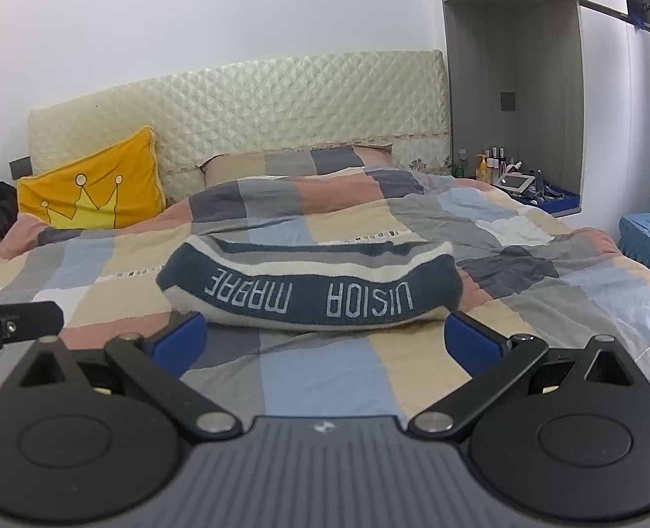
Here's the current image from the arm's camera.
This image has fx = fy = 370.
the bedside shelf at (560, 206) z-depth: 1.303 m
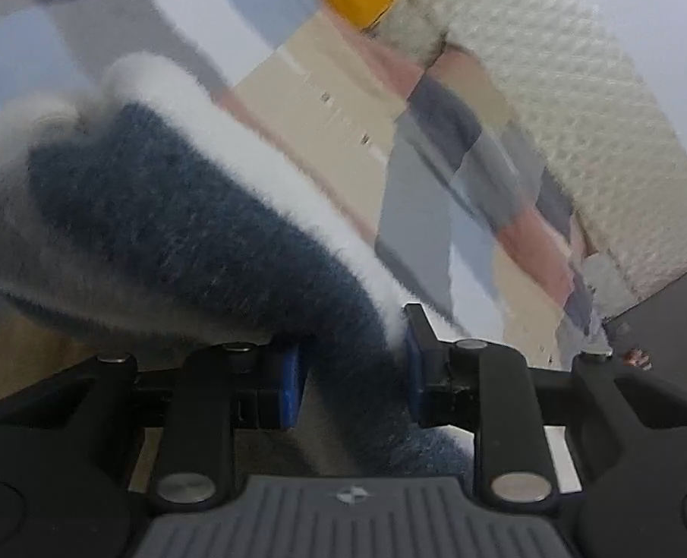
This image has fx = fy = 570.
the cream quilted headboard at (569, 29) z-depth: 1.294 m
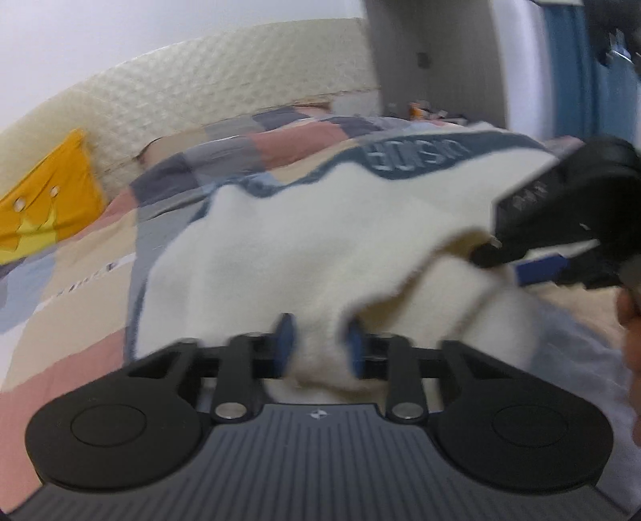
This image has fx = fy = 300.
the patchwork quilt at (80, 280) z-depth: 0.375 m
